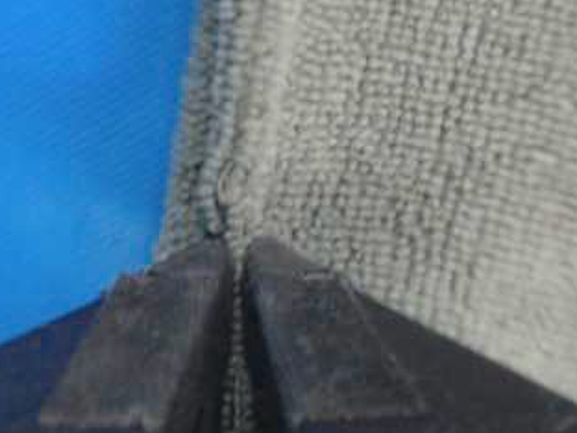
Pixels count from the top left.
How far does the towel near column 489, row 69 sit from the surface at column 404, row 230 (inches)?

1.0

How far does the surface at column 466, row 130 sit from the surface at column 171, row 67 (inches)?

1.7

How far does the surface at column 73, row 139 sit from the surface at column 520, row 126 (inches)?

2.5

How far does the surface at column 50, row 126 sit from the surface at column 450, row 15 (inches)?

2.3

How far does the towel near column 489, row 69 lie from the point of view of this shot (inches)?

6.7

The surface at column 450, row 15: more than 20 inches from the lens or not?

no

